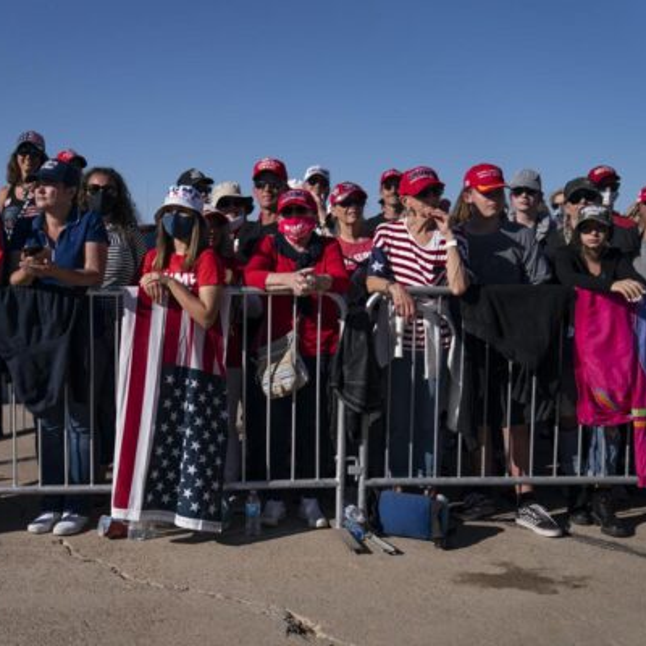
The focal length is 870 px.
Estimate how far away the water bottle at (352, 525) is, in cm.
533.2
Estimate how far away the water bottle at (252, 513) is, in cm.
530.5
